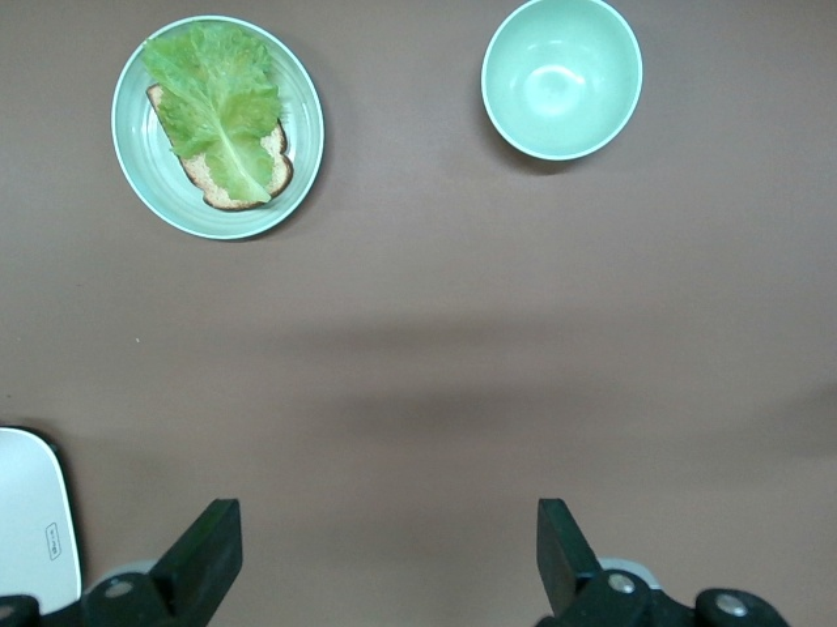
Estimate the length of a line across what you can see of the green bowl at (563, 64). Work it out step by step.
Physical size: about 13.6 cm
Opposite edges: (481, 80), (641, 80)
Size in pixels = 641 - 481 = 160 px
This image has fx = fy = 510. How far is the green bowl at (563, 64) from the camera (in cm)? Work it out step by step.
Distance from the camera = focal length * physical size / size in pixels = 510 * 13.6 / 160 = 43.4 cm
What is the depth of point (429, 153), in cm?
49.3
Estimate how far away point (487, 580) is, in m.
0.57
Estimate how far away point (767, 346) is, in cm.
51.7
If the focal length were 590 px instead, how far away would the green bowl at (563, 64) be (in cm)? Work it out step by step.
Distance from the camera = focal length * physical size / size in pixels = 590 * 13.6 / 160 = 50.1 cm
